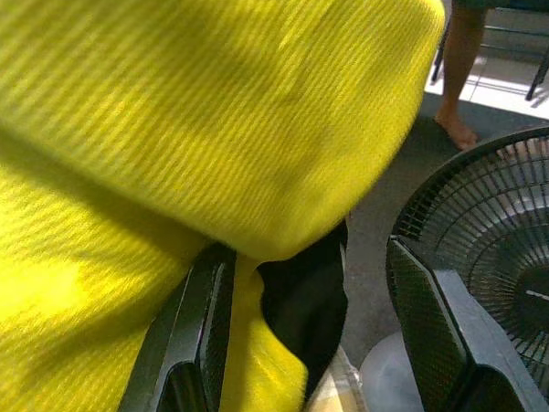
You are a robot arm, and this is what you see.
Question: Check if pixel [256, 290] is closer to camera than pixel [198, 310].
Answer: No.

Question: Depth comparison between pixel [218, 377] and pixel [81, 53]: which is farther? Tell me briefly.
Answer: For pixel [218, 377] versus pixel [81, 53], the deeper object is pixel [218, 377].

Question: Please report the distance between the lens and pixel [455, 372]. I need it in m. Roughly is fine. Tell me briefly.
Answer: The depth of pixel [455, 372] is 0.07 m.

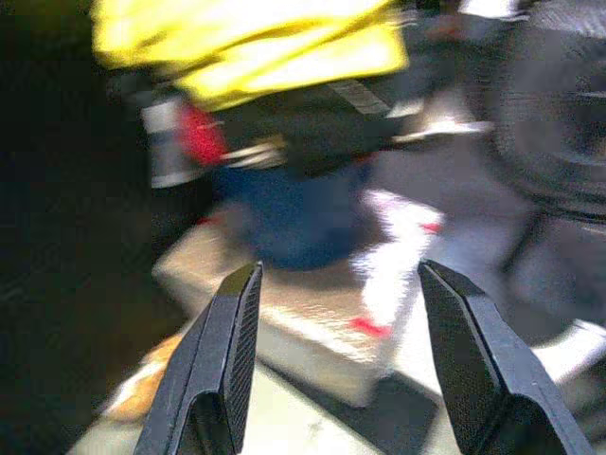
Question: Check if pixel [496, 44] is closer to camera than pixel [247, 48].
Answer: No.

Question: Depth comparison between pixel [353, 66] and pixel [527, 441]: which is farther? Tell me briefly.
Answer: For pixel [353, 66] versus pixel [527, 441], the deeper object is pixel [353, 66].

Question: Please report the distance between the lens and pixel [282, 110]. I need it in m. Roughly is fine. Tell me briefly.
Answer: The depth of pixel [282, 110] is 0.29 m.

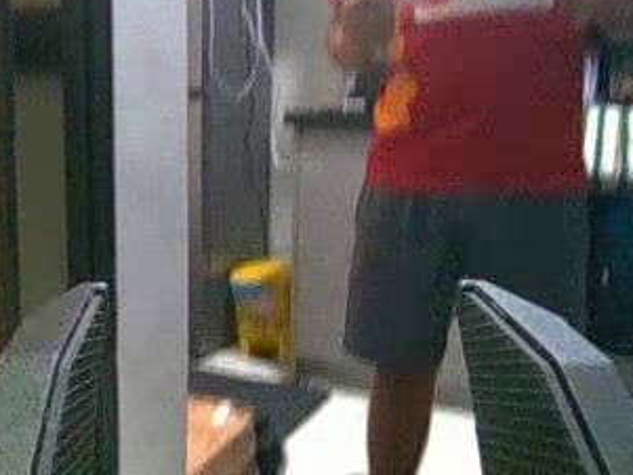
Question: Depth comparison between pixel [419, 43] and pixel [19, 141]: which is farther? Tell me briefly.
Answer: For pixel [419, 43] versus pixel [19, 141], the deeper object is pixel [419, 43].

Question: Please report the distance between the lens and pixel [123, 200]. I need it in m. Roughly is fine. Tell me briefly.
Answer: The depth of pixel [123, 200] is 1.09 m.

